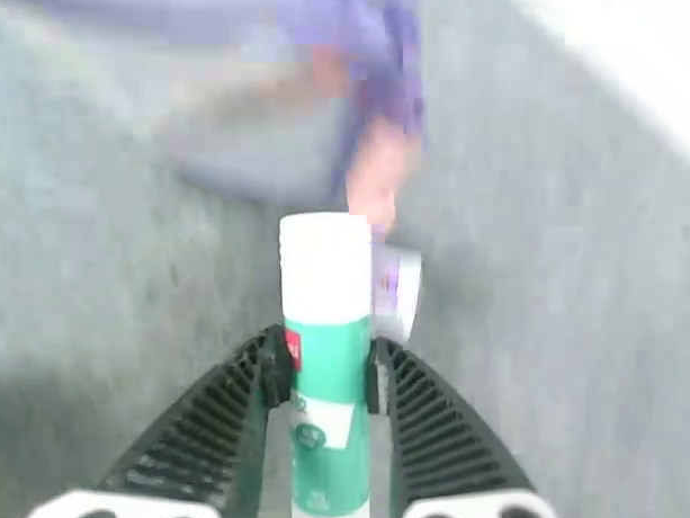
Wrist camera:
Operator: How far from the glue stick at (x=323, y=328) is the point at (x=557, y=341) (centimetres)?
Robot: 24.0
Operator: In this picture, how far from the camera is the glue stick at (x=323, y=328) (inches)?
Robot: 4.7
